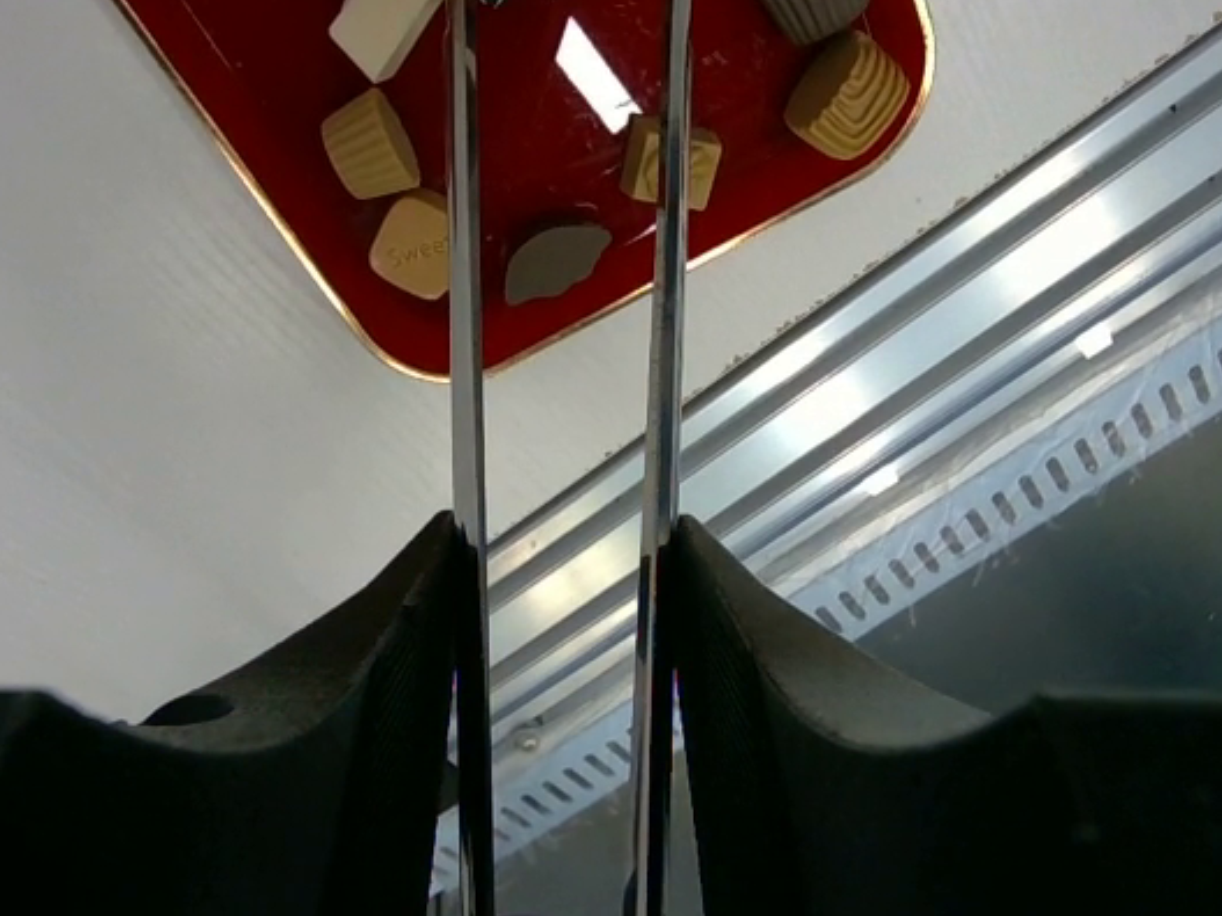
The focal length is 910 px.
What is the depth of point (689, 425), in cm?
29.9
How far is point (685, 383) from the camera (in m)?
0.291
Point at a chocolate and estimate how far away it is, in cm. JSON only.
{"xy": [372, 142], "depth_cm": 22.3}
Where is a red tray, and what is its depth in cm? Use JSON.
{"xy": [235, 3], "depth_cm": 21.8}
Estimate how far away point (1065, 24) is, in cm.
25.0
